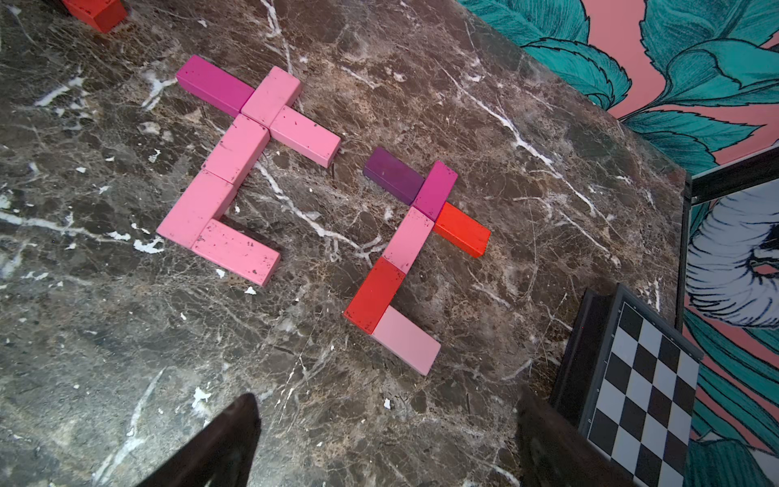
Q: distance left right from fingers to the black-and-white checkerboard plate @ x=640, y=392?
A: 0.252 meters to the right.
Q: What forward distance along the approach axis separates the fingertips from the black-and-white checkerboard plate @ x=640, y=392?
A: 0.125 meters.
